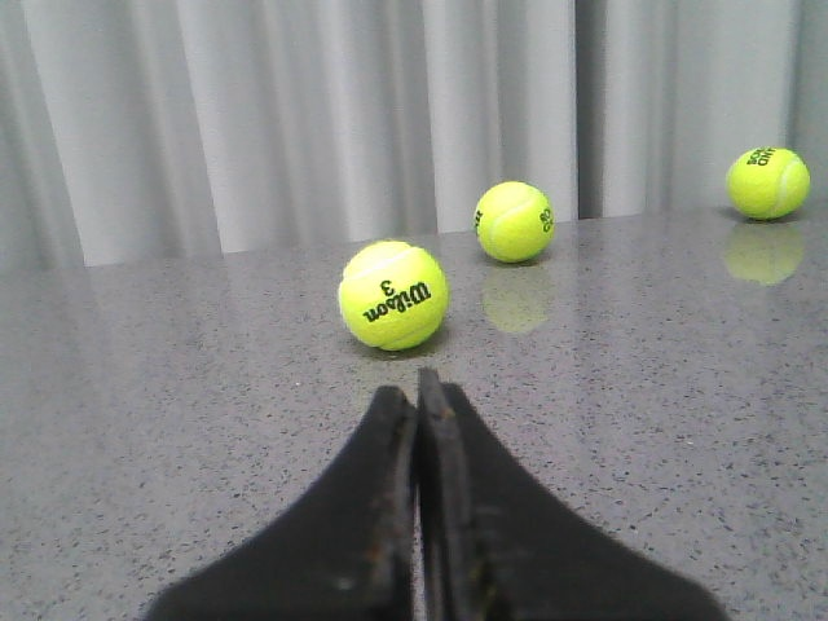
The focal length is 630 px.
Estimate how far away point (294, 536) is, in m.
0.07
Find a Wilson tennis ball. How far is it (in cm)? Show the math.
Position in the image: (769, 180)
Edge pixels: (768, 148), (768, 219)
Span in pixels = 219 - 148 = 71 px
Actual span: about 6.4 cm
Depth = focal length * actual span / span in pixels = 630 * 6.4 / 71 = 56.8 cm
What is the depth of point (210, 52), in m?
0.60
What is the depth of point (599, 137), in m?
0.67
